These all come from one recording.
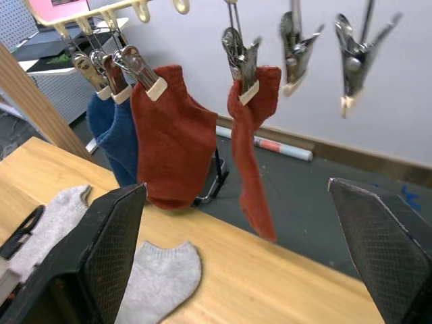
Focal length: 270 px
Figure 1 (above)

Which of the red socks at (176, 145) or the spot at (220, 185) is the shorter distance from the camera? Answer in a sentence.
That would be the red socks at (176, 145).
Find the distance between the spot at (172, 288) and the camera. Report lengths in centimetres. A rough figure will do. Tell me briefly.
Looks like 31 centimetres.
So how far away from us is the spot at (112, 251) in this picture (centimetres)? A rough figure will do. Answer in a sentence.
The spot at (112, 251) sits about 7 centimetres away.
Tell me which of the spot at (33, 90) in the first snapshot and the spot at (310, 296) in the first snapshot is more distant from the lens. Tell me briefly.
The spot at (33, 90) in the first snapshot, I'd say.
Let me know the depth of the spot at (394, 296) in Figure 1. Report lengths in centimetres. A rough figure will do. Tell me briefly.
Depth: 7 centimetres.
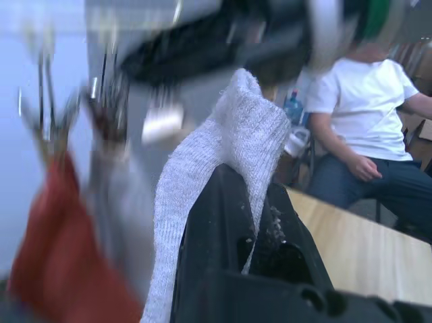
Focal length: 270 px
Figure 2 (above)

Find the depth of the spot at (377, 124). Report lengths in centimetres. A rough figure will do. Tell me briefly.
Around 104 centimetres.
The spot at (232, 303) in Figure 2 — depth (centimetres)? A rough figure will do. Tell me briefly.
Depth: 5 centimetres.
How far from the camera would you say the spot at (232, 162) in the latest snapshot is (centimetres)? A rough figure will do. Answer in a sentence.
It's about 8 centimetres away.
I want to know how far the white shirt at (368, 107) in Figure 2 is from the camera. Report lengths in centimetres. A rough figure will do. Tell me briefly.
102 centimetres from the camera.
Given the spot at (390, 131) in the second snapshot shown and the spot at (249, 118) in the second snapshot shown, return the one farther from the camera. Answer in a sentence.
The spot at (390, 131) in the second snapshot shown sits farther back.
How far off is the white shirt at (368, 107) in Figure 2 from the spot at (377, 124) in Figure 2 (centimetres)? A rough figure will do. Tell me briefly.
About 8 centimetres apart.
